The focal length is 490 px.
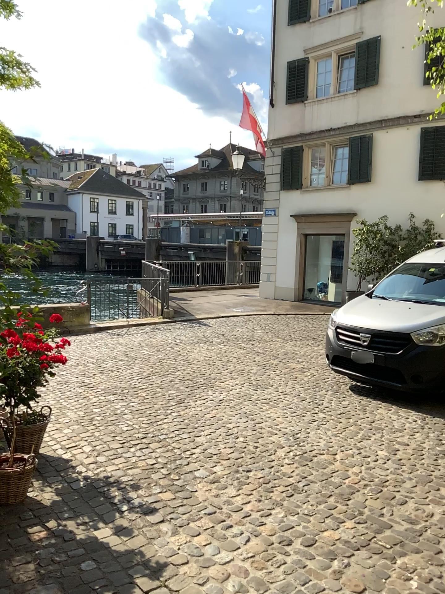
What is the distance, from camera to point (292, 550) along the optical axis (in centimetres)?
257

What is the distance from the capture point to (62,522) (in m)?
2.87

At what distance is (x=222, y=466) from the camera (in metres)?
3.60

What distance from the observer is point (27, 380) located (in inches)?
125

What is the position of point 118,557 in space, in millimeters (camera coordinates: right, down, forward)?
(-543, 1347, 2541)

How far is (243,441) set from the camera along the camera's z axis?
4105 millimetres

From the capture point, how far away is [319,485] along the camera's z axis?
333cm

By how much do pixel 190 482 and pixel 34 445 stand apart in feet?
3.51

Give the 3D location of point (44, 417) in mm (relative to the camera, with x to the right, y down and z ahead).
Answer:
(-1222, 833, 3357)

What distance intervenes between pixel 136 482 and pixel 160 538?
0.70 meters

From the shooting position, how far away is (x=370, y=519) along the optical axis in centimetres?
289

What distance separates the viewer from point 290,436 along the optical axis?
166 inches

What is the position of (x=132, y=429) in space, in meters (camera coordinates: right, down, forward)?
(-0.81, 1.18, 4.34)

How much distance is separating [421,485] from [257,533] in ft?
4.36

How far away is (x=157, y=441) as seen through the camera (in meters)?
4.08
